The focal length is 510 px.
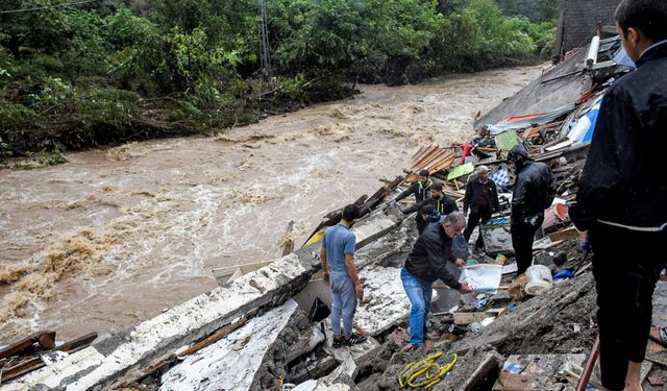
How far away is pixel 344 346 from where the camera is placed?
5219 mm

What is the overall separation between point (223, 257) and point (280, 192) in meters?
3.25

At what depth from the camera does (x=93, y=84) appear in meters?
18.2

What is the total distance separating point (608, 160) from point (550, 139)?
34.5ft

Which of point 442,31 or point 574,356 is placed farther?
point 442,31

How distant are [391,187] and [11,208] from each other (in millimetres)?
8602

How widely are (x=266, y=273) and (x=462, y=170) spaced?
21.4 ft

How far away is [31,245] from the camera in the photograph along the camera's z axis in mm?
10078

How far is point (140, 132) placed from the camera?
16.9 meters

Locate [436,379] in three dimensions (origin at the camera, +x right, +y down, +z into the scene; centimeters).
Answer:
(69, 123, 340)

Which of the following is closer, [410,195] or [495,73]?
[410,195]

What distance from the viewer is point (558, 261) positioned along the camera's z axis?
5617 millimetres

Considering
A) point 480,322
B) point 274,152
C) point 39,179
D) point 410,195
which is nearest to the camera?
point 480,322

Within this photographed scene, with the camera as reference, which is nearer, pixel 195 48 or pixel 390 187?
pixel 390 187

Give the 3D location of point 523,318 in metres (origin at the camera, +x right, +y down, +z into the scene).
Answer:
(1.43, 0.92, 3.81)

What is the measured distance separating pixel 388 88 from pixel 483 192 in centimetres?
1971

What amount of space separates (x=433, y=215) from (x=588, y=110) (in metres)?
6.46

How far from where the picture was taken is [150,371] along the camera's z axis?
15.6 feet

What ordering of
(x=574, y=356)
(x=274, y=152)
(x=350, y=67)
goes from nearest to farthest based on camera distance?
(x=574, y=356) → (x=274, y=152) → (x=350, y=67)

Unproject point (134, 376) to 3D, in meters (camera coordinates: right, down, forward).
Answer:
(-1.82, 1.66, 4.66)

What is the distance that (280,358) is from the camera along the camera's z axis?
487 centimetres

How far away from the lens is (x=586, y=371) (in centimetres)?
235

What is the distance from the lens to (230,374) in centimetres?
460
